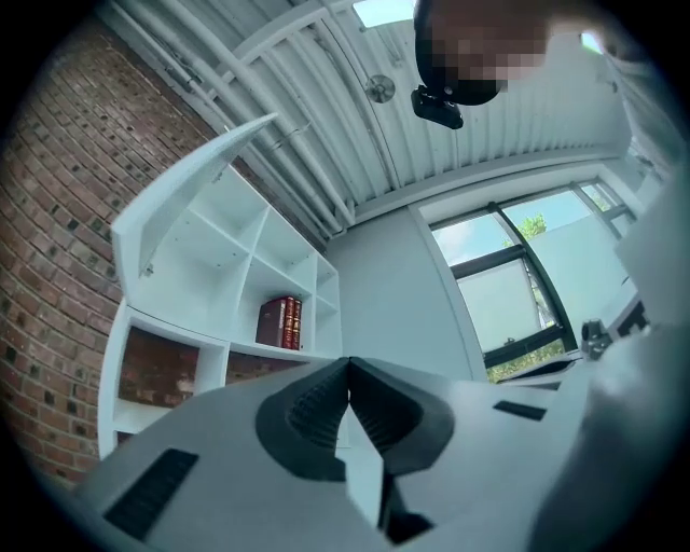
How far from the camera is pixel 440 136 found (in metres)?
1.179

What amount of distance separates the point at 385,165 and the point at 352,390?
74.93 inches

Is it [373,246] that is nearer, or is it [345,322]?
[345,322]

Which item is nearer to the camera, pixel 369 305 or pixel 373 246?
pixel 369 305

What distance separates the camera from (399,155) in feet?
4.570

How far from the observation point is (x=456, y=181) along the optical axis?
4.532ft

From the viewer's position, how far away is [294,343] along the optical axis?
0.718m

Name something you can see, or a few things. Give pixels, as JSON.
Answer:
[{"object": "raised door", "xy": [182, 174]}]

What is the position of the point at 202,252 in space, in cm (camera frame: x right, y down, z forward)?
(-54.7, -9.0, 50.3)

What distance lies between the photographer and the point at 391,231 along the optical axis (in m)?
1.590

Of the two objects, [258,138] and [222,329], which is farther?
[258,138]

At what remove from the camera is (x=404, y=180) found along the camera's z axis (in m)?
1.622

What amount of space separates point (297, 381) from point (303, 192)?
1.493 metres

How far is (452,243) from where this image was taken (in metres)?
1.555

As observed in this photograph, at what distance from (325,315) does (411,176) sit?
1.715 m

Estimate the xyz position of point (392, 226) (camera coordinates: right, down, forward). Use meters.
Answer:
(0.494, -0.512, 1.611)

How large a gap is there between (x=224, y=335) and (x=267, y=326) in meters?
0.341

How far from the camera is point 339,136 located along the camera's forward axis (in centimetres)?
123.3
